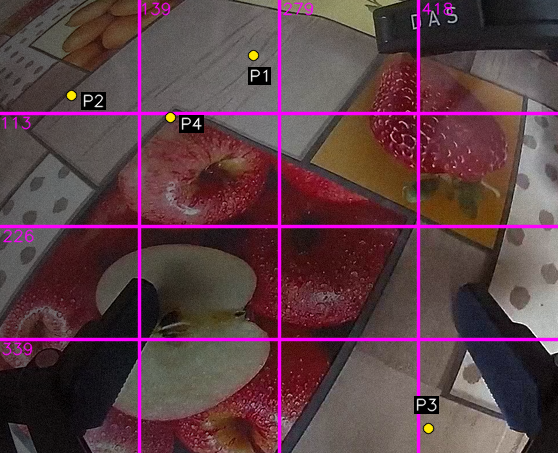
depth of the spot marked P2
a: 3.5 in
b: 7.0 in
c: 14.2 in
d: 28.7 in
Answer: b: 7.0 in
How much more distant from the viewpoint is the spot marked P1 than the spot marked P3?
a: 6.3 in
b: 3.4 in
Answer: b: 3.4 in
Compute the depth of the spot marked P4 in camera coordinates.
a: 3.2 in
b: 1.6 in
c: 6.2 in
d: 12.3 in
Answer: c: 6.2 in
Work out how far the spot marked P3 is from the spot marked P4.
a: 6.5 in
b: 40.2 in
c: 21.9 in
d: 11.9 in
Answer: a: 6.5 in
